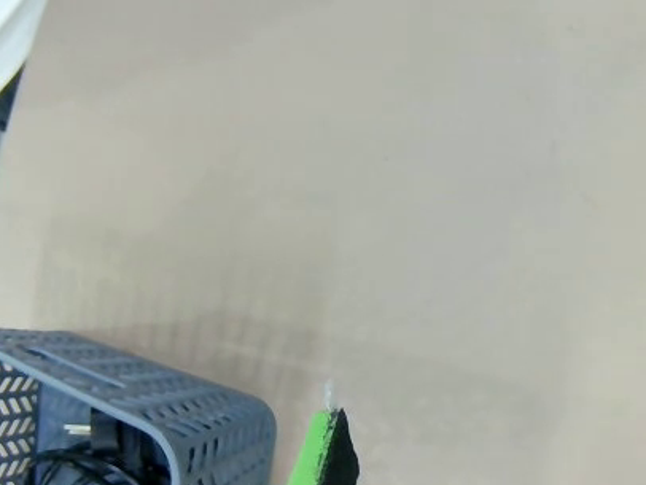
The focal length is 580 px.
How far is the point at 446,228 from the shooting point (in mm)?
328

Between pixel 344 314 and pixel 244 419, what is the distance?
3.39 inches

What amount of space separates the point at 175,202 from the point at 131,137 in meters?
0.067

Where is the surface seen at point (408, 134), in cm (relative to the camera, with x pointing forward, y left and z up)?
(34.0, -5.0, 6.5)

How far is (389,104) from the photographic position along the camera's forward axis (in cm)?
34.6

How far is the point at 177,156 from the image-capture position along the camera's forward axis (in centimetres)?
39.3

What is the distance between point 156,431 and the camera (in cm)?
23.2

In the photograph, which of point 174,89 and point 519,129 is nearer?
point 519,129

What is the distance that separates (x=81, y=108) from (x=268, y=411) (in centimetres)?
27.6

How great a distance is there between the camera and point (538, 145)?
0.314 m

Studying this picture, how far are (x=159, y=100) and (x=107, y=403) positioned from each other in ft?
0.768

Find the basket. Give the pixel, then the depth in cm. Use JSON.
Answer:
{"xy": [0, 385], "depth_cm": 37.3}

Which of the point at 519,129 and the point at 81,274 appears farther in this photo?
the point at 81,274

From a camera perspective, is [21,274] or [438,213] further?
[21,274]

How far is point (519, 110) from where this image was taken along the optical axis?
0.320 m

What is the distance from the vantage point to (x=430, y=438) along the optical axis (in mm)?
319

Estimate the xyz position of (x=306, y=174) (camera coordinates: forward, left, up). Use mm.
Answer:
(359, 11, 43)

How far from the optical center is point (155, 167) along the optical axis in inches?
15.66
